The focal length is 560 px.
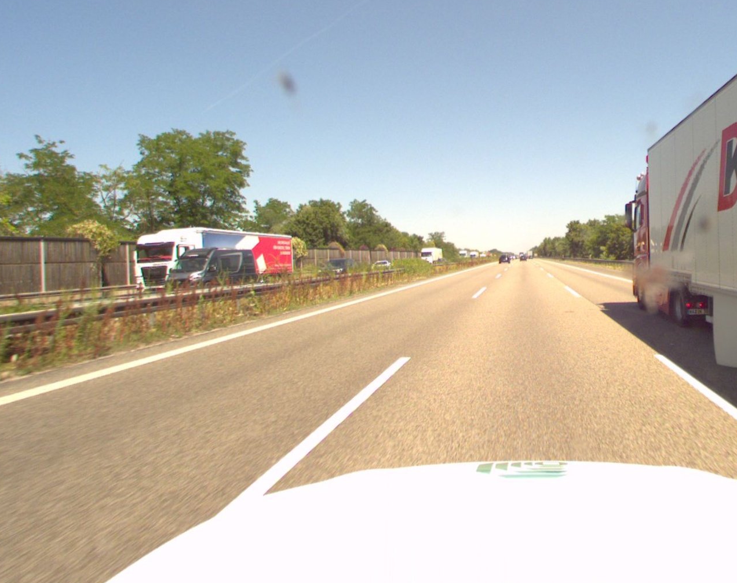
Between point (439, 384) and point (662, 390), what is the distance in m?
2.48

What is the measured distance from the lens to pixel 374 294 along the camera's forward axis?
2246 centimetres

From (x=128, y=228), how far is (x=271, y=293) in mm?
44708

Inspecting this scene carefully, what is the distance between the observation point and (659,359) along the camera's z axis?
702cm

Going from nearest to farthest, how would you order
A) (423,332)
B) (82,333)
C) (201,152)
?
(423,332) < (82,333) < (201,152)

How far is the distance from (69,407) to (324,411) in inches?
105

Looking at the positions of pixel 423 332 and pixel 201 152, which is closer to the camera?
pixel 423 332

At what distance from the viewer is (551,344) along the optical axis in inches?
341

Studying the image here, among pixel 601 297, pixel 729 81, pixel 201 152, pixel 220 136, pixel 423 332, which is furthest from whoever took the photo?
pixel 220 136

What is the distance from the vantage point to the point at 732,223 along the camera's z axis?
7.07m

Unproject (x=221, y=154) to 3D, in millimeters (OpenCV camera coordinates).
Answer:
(-13308, -13179, 58905)

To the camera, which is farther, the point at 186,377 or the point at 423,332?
the point at 423,332

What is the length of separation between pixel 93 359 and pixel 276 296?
7650 millimetres

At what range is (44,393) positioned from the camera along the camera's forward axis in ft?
25.2

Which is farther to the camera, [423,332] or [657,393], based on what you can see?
[423,332]

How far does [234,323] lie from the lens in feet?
46.2

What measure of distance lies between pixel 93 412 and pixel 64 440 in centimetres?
89

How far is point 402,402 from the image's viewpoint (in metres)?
5.89

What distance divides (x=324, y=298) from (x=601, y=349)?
43.5 ft

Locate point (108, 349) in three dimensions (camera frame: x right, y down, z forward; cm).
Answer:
(-398, 87, 1066)

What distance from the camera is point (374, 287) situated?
26.6 metres

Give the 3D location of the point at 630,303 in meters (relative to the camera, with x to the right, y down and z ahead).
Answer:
(7.49, 0.39, 14.93)

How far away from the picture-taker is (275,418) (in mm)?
5662
